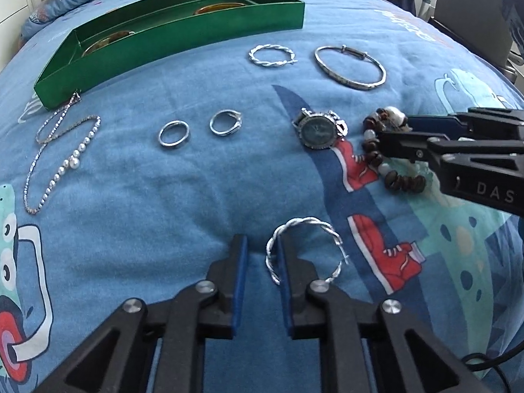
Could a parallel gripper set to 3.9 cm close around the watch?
yes
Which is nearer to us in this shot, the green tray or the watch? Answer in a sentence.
When the green tray and the watch are compared by distance to the camera, the closer is the watch.
